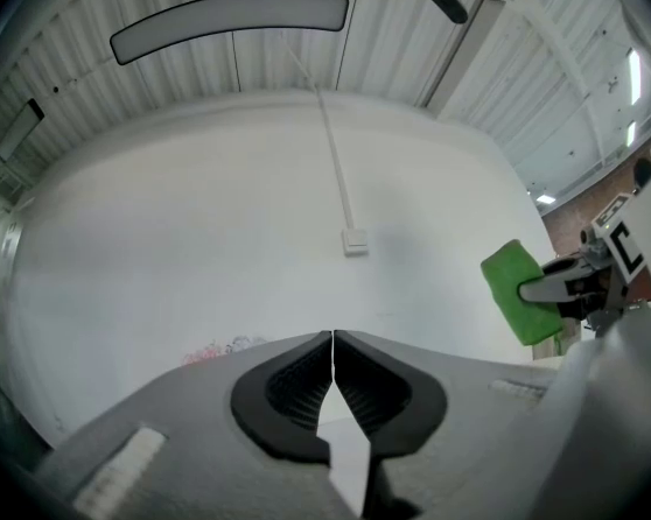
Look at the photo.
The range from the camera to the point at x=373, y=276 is 24.0 inches.
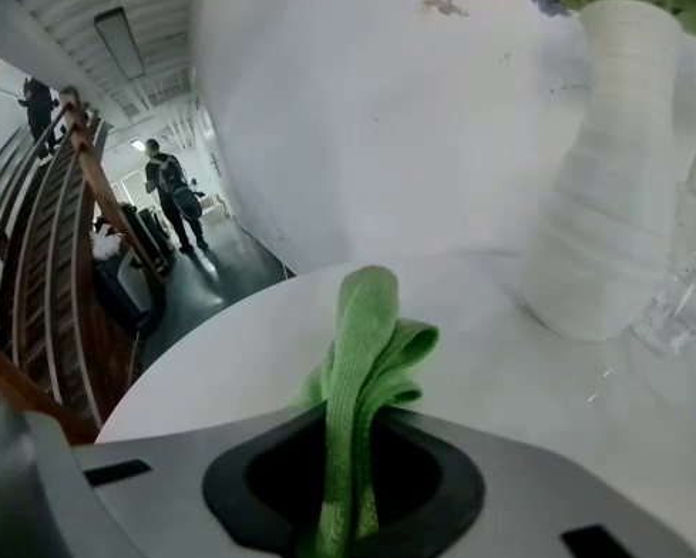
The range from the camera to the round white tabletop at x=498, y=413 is 3.5 inches.
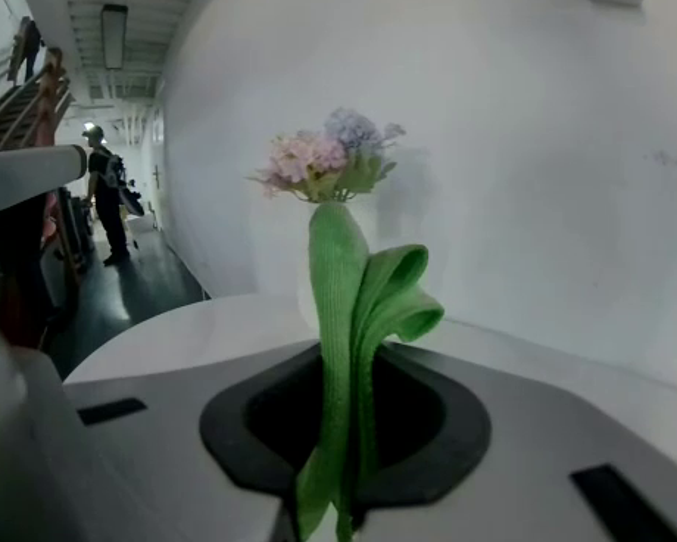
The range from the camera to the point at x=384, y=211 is 15.9 inches.
